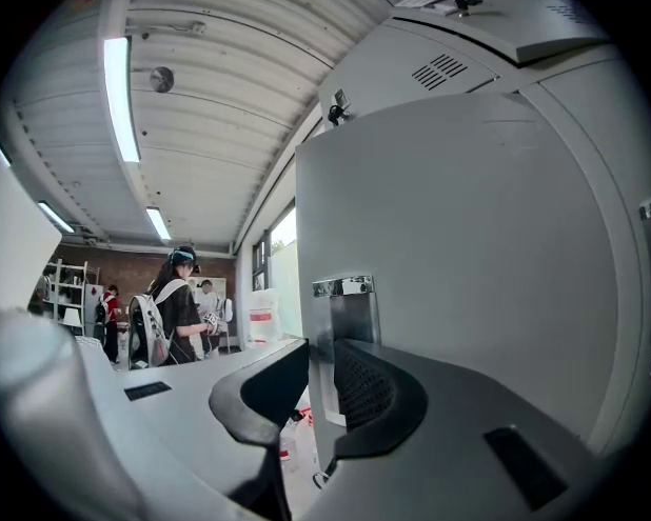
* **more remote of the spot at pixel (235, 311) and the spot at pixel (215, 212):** The spot at pixel (235, 311)
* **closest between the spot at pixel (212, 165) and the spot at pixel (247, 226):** The spot at pixel (212, 165)
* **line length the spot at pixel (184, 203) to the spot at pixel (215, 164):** 1.1 meters
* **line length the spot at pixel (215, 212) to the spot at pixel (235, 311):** 2.3 meters
